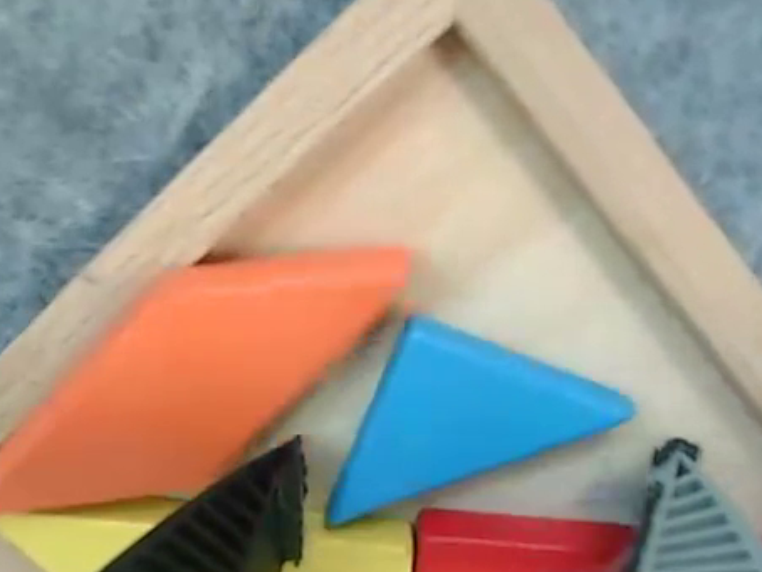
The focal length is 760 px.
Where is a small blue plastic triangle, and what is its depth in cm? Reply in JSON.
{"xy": [459, 413], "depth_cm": 10.7}
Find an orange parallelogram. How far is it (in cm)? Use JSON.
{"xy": [192, 373], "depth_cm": 10.7}
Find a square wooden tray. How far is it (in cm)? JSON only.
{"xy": [276, 138], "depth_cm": 9.7}
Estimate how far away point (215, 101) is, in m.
0.105
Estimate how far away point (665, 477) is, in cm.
10.5
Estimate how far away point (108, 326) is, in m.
0.108
